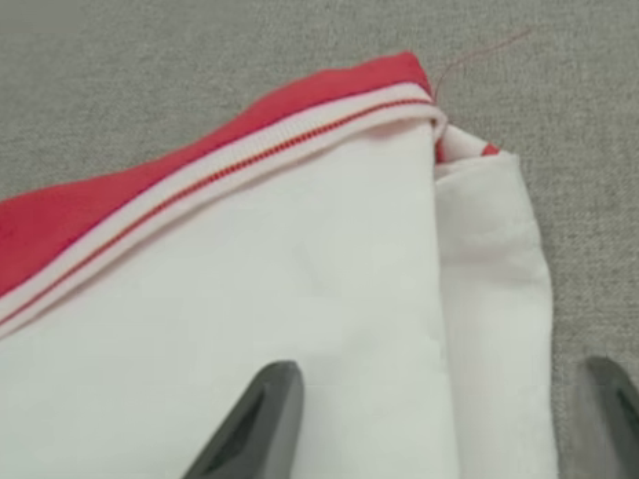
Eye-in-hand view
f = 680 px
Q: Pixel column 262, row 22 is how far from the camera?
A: Roughly 23.4cm from the viewpoint.
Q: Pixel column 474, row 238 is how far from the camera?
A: Roughly 13.1cm from the viewpoint.
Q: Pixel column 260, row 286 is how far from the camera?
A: Roughly 12.9cm from the viewpoint.
